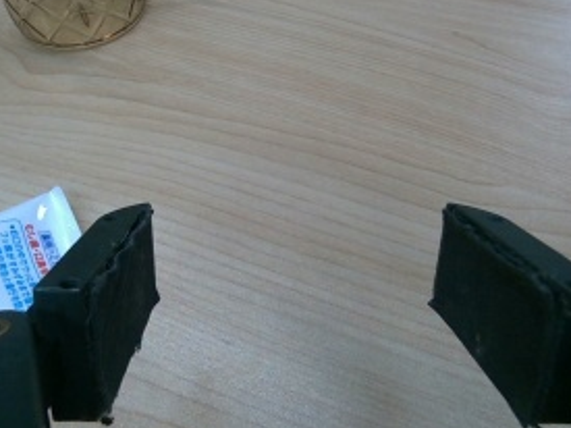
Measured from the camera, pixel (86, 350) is 66 millimeters away.
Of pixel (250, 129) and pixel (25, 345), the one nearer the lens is pixel (25, 345).
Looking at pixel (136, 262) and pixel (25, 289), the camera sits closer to pixel (136, 262).
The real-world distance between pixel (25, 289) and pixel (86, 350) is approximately 85 millimeters.
